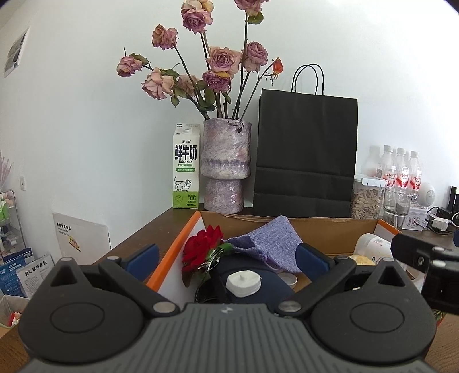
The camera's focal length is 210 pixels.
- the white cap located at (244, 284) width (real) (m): 0.030
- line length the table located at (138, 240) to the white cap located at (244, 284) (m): 0.286
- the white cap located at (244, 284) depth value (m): 0.162
